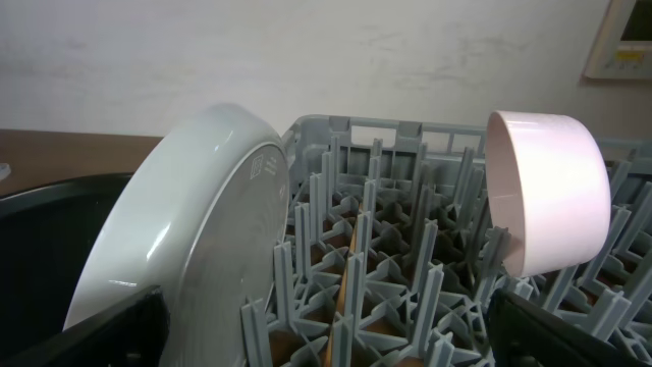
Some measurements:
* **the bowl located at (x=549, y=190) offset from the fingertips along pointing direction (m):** 0.099
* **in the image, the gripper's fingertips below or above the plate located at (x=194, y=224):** below
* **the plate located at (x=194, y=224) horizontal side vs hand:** left
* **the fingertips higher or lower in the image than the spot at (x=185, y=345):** higher
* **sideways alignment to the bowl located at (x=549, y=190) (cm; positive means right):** 13.0
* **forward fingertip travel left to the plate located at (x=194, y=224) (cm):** 1.7
